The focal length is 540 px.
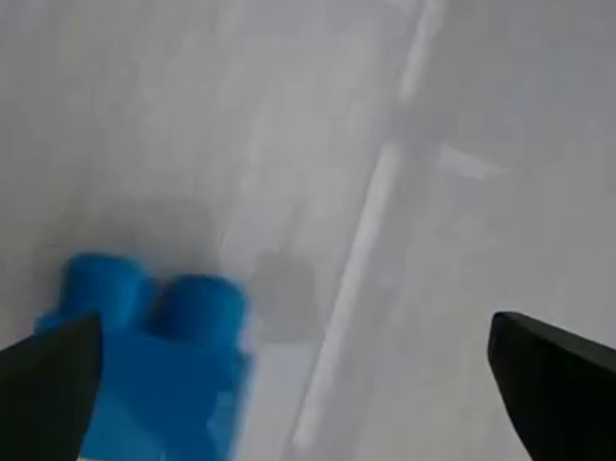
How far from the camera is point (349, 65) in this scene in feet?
0.681

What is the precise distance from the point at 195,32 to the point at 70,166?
0.215 ft

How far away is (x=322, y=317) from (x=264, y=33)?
0.349 ft

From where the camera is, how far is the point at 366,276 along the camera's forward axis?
20.7 centimetres

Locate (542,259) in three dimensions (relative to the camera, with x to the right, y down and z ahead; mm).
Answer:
(92, 12, 227)

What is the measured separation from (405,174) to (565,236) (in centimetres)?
7.2

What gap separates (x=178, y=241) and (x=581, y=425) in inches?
5.45

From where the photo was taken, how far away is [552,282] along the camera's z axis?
0.228 metres

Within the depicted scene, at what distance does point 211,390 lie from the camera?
0.515 ft

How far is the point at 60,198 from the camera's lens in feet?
0.590

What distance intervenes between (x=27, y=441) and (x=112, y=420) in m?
0.084

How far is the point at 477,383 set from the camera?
0.218 m

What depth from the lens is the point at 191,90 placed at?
0.631 ft

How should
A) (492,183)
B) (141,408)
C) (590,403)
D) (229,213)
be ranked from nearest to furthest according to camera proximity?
(590,403)
(141,408)
(229,213)
(492,183)

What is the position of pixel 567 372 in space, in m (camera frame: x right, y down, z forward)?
(0.040, 0.022, 0.089)

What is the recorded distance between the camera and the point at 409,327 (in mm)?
211

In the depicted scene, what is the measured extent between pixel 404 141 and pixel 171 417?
0.131 metres

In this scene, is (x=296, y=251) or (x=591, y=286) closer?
(x=296, y=251)

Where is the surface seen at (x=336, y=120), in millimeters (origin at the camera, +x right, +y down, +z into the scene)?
(10, -41, 206)

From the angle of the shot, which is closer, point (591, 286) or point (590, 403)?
point (590, 403)

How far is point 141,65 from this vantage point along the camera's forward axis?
7.41 inches

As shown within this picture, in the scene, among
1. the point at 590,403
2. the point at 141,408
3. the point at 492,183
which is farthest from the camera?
the point at 492,183
